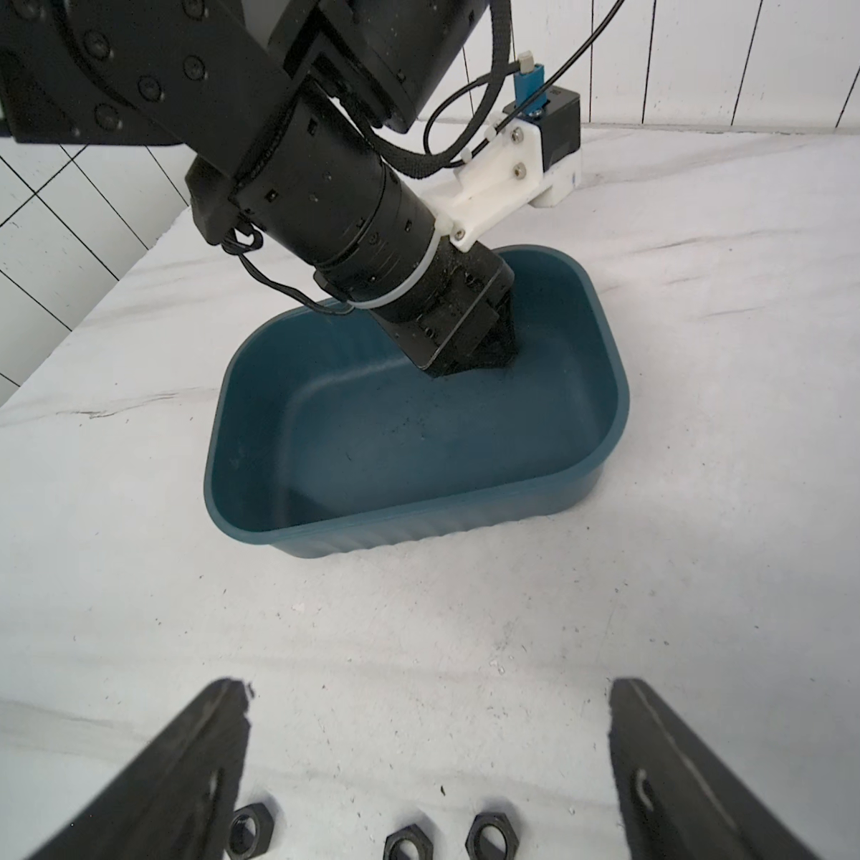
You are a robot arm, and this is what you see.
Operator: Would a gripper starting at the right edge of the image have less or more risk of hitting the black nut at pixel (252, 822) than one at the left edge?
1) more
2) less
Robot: 2)
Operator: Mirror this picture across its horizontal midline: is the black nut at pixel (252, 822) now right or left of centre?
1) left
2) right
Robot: 1)
